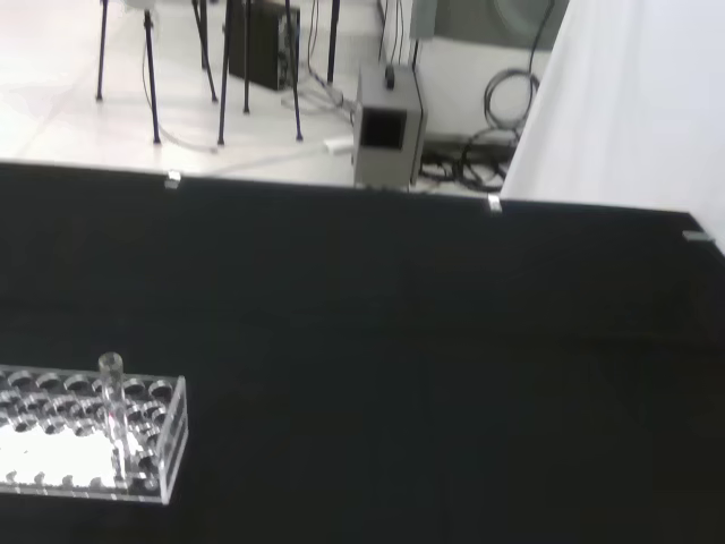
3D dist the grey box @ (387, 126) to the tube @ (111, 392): 170.8 cm
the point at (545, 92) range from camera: 172.4 cm
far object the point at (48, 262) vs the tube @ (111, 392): the point at (48, 262)
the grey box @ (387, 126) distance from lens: 213.8 cm
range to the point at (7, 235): 89.6 cm
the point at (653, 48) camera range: 125.9 cm
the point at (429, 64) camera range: 225.5 cm
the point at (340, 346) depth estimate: 79.4 cm
